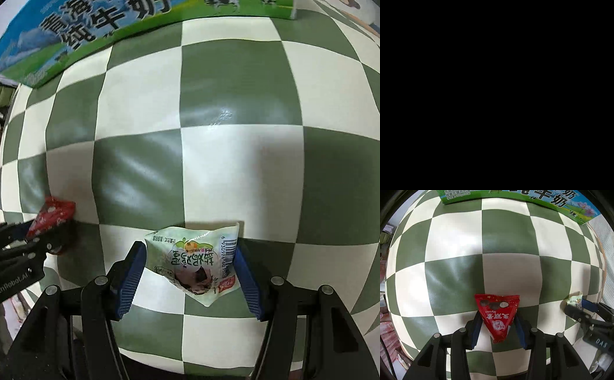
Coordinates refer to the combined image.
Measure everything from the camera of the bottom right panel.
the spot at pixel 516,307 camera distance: 9.4 centimetres
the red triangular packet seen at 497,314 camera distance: 8.8 centimetres
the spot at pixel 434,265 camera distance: 9.1 centimetres
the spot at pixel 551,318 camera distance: 12.3 centimetres
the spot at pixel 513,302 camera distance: 9.8 centimetres
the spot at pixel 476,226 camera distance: 9.3 centimetres
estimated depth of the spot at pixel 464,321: 10.8 centimetres
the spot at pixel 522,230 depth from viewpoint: 10.2 centimetres
